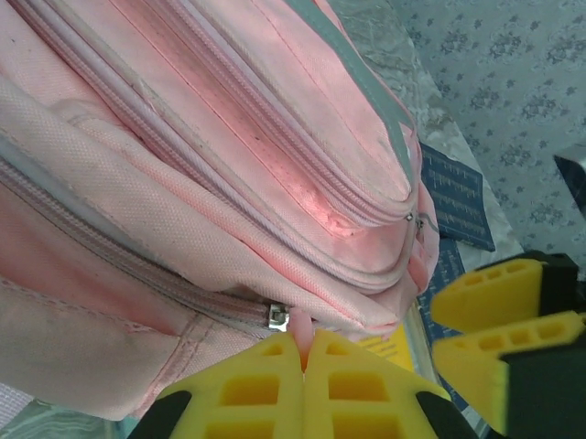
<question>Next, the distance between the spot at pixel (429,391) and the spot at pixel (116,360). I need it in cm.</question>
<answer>9 centimeters.</answer>
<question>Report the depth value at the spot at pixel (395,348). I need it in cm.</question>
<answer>36 centimeters.</answer>
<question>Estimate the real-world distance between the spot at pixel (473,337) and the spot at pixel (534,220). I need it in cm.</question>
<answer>59 centimeters.</answer>
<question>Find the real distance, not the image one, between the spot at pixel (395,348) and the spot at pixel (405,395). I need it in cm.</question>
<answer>33 centimeters.</answer>
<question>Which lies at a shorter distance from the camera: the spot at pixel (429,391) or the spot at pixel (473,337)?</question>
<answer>The spot at pixel (429,391).</answer>
